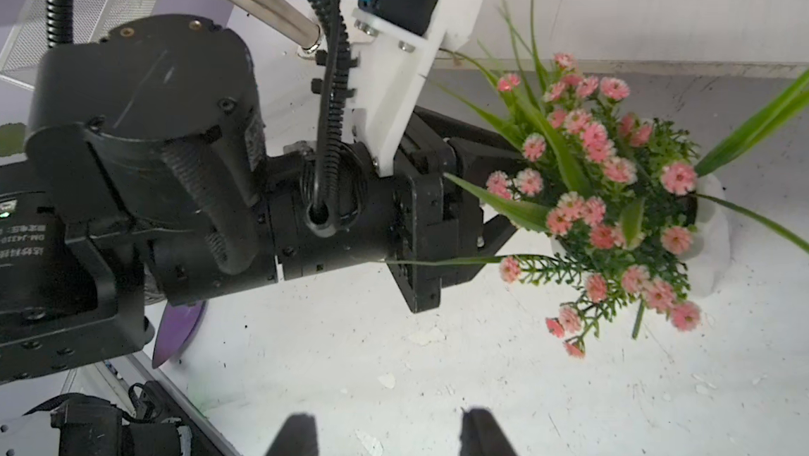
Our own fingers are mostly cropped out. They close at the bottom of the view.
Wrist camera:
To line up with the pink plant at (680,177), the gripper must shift right.
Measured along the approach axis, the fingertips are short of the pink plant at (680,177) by nine centimetres.
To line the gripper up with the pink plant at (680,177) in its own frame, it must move one centimetre up.
